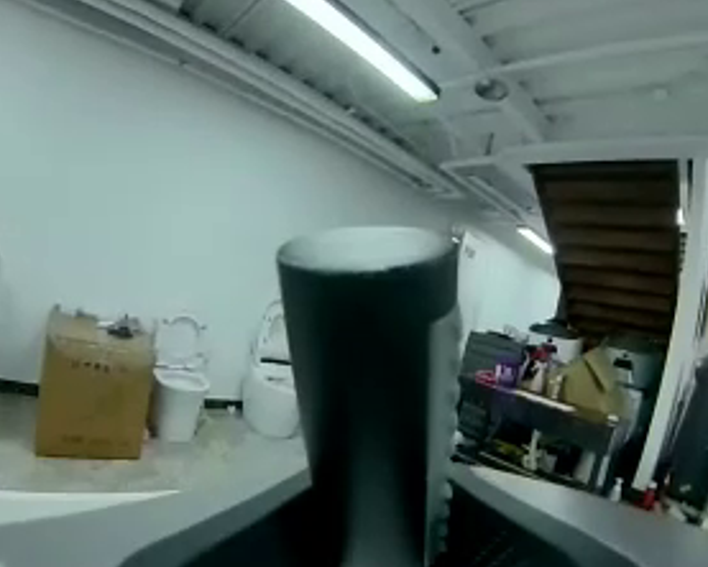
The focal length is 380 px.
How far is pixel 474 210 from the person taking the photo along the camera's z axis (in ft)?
16.192

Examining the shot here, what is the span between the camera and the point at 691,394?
1954mm

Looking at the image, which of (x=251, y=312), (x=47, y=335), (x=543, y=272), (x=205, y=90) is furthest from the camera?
(x=543, y=272)

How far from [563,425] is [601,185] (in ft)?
7.361

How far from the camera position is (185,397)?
2361mm

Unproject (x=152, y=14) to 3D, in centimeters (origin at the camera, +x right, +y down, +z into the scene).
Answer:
(-125.5, -162.0, 195.1)

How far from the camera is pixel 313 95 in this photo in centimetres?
282.5

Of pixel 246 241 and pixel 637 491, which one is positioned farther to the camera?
pixel 246 241

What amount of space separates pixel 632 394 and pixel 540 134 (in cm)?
213.5

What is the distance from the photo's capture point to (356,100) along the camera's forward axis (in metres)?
3.284

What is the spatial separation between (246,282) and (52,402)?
1.717 m

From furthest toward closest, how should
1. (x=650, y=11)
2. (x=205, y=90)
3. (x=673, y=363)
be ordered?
(x=205, y=90), (x=673, y=363), (x=650, y=11)

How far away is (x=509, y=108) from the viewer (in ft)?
7.769

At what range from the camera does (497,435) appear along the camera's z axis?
8.707ft

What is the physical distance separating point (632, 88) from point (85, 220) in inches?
146.18

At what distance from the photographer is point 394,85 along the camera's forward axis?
2891 millimetres

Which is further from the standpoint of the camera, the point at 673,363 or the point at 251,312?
the point at 251,312

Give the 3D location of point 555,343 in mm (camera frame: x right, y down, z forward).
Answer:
(1815, 548, 3178)

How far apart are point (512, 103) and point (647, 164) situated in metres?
1.318

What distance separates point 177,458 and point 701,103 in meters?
4.000

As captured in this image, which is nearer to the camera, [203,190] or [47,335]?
[47,335]

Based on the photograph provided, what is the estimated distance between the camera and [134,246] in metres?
2.576

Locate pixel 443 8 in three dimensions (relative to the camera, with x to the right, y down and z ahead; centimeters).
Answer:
(46.3, -151.3, 181.8)
